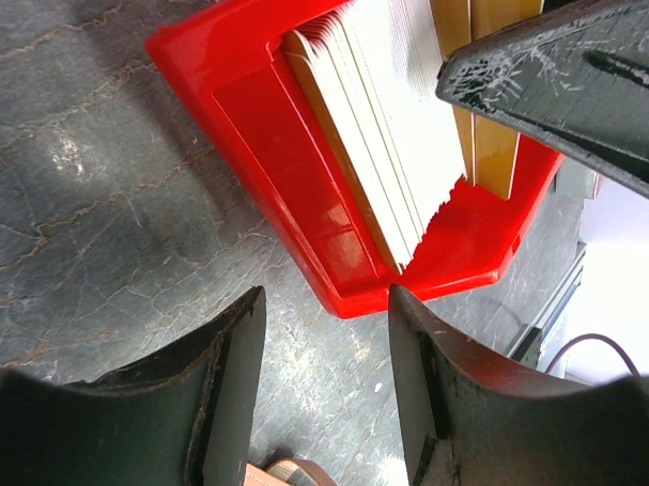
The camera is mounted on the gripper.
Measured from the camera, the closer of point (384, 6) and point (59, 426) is point (59, 426).
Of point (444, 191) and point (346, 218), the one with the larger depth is point (444, 191).
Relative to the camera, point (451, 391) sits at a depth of 7.1 cm.
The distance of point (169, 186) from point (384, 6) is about 8.5 cm.
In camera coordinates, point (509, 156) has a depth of 15.4 cm.
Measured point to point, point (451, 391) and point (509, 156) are 11.1 cm apart.
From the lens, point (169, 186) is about 13.7 cm away.
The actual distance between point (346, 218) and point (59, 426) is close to 10.2 cm.
